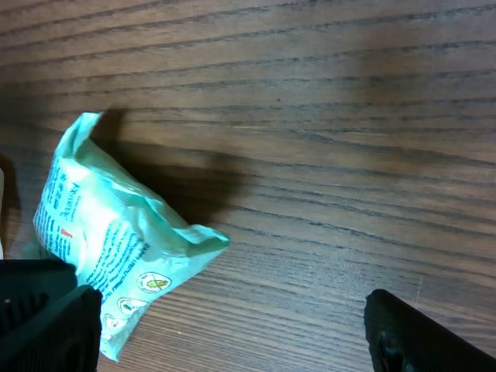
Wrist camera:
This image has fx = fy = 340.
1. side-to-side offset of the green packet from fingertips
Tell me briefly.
Estimate: 5.0 cm left.
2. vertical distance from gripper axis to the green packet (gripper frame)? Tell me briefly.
That's 0.4 cm up, gripper frame.
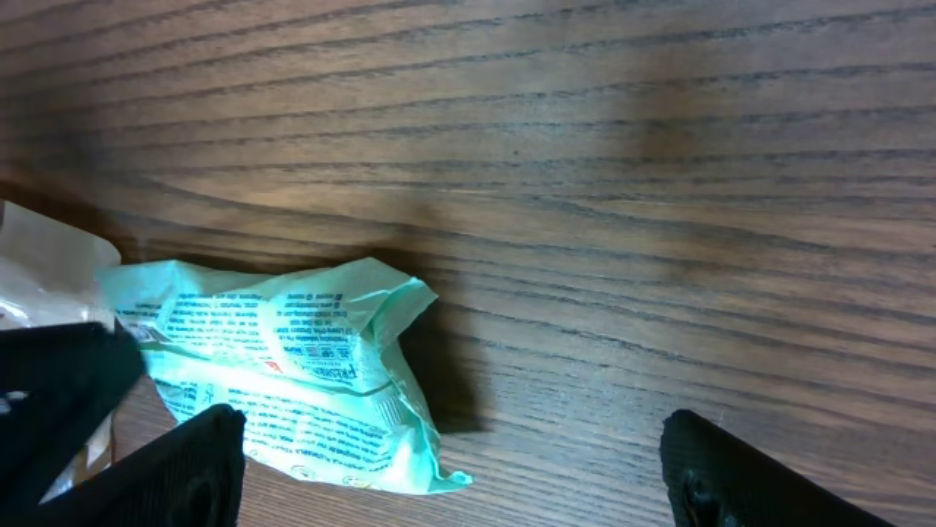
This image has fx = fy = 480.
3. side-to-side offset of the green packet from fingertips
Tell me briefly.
Estimate: 5.4 cm left.
